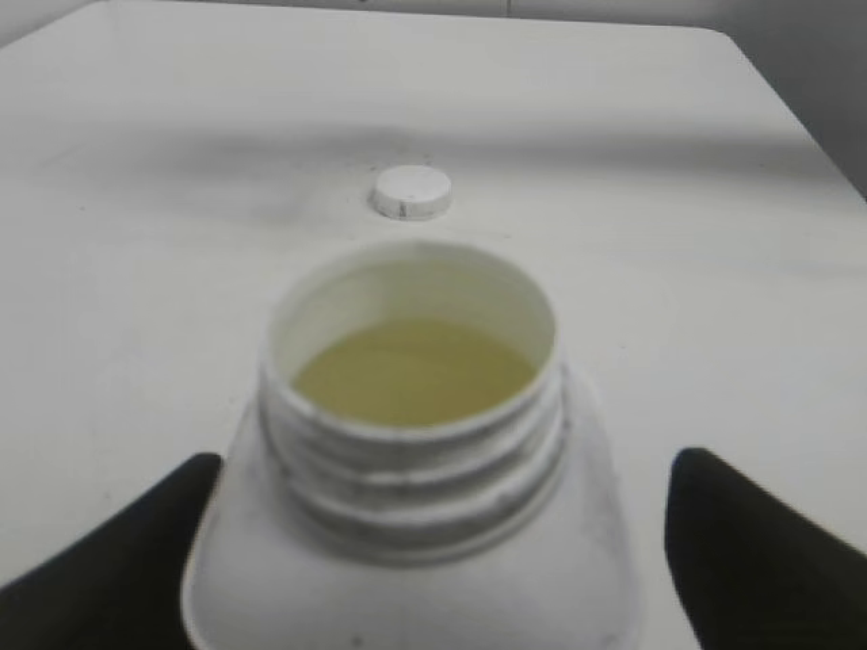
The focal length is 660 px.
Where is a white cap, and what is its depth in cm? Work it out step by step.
Pixel: (411, 192)
Endpoints: (373, 192), (450, 192)
Size in the image = 450 - 373 = 77 px
Physical size ≈ 3.9 cm
Distance from the camera = focal length · physical size / size in the image = 660 · 3.9 / 77 = 33.4 cm
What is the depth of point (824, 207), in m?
0.342
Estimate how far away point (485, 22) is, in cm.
59.1
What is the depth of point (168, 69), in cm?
47.7
